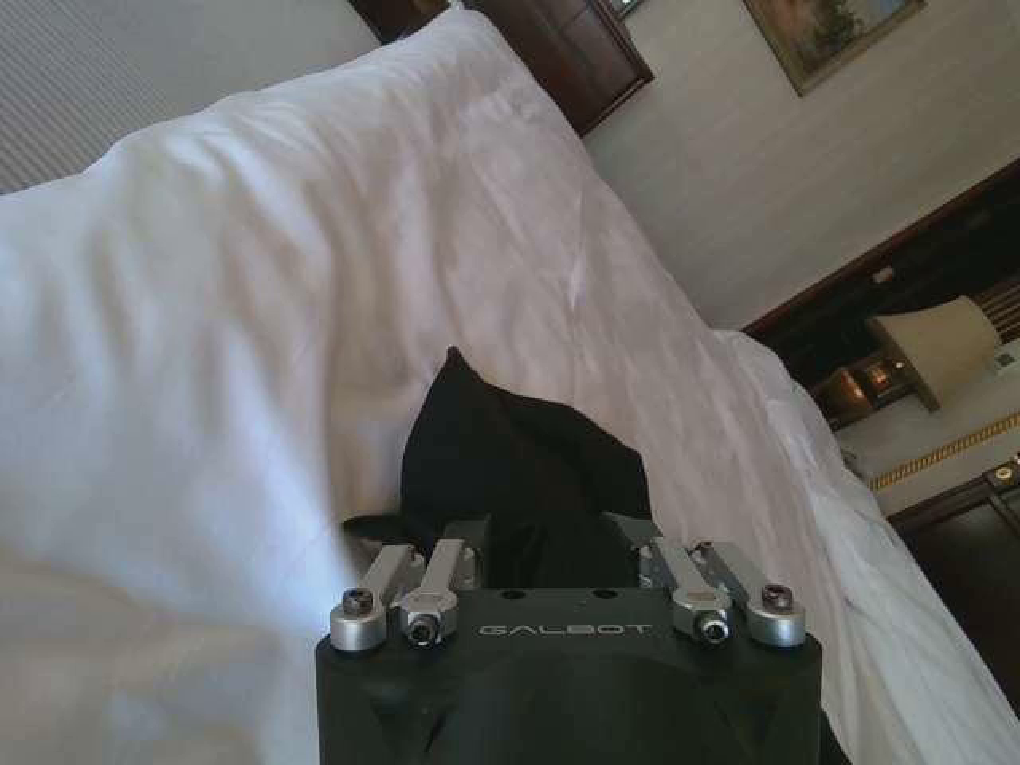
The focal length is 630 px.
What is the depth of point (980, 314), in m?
2.26
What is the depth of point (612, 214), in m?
1.23
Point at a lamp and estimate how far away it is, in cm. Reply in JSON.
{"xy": [947, 341], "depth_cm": 226.6}
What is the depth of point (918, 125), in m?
3.11
